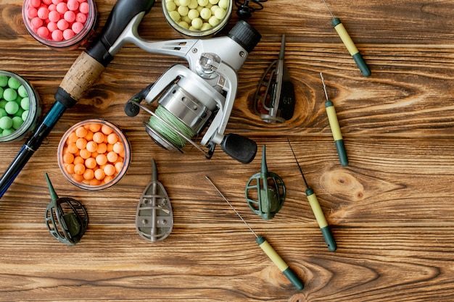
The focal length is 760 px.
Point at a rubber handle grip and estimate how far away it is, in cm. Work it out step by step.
Location: (351, 46)
Edge pixels: (333, 18), (368, 75)
Apparent size = √((368 - 333)² + (75 - 18)²) = 67 px
Actual size ≈ 5.3 cm
Depth = focal length · actual size / apparent size = 760 · 5.3 / 67 = 60.1 cm
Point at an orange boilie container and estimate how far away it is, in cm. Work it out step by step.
Location: (93, 154)
Edge pixels: (58, 159), (130, 150)
Apparent size = √((130 - 58)² + (159 - 150)²) = 73 px
Actual size ≈ 5.5 cm
Depth = focal length · actual size / apparent size = 760 · 5.5 / 73 = 57.3 cm
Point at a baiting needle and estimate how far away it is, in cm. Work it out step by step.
Location: (267, 248)
Edge pixels: (205, 175), (302, 288)
Apparent size = √((302 - 205)² + (288 - 175)²) = 149 px
Actual size ≈ 11.9 cm
Depth = focal length · actual size / apparent size = 760 · 11.9 / 149 = 60.7 cm
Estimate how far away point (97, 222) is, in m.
0.60
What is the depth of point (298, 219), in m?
0.61
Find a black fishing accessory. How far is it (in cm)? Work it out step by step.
Location: (275, 92)
Edge pixels: (272, 123), (282, 35)
Apparent size = √((282 - 272)² + (123 - 35)²) = 89 px
Actual size ≈ 7.0 cm
Depth = focal length · actual size / apparent size = 760 · 7.0 / 89 = 59.8 cm
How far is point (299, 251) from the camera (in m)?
0.61
